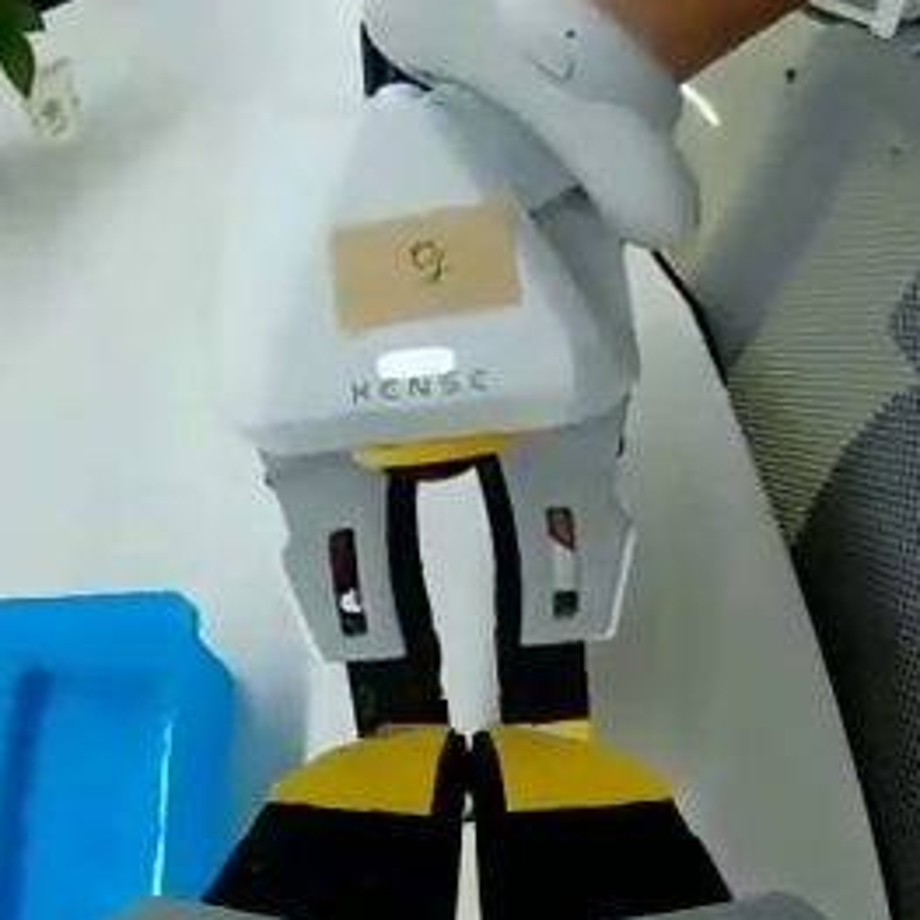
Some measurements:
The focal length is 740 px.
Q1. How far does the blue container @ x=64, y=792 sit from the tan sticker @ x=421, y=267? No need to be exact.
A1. Roughly 26 cm.

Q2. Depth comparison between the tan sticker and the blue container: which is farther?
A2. The blue container.

